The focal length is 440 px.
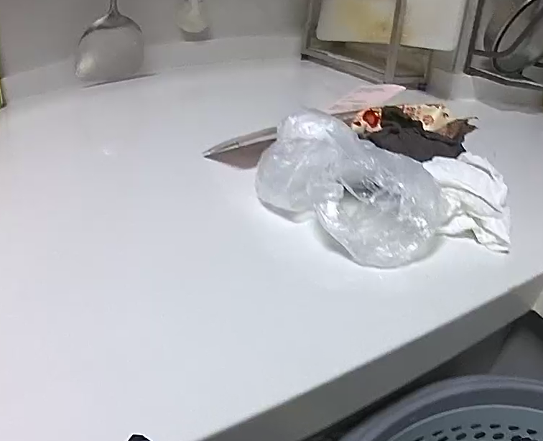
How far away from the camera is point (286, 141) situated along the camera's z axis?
260 millimetres

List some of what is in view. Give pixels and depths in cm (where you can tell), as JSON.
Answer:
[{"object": "printed wrapper", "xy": [410, 113]}, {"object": "ladle", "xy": [109, 44], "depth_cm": 52.6}, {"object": "clear plastic bag", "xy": [352, 197]}, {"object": "white counter", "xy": [6, 282], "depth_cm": 20.2}, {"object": "metal blade", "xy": [233, 148], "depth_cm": 32.9}]

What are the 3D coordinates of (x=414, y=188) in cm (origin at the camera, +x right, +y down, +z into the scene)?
(7.6, -1.9, 22.8)

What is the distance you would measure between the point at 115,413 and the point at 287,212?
6.22 inches

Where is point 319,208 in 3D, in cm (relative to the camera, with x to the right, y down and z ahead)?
(2.5, -0.6, 22.6)

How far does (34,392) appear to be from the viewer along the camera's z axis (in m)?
0.145

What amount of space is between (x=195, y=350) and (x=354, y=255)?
96 mm

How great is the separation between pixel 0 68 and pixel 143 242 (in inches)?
19.09

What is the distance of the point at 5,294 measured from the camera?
19.5 centimetres

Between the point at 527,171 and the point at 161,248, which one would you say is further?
the point at 527,171

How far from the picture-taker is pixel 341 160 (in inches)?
9.48

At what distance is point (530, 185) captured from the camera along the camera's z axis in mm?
343

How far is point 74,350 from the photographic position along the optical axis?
0.165m

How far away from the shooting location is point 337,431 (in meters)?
0.216

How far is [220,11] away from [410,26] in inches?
11.52

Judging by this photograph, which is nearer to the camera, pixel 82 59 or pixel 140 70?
pixel 82 59

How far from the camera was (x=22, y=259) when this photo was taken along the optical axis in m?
0.220

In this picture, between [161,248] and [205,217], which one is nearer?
[161,248]
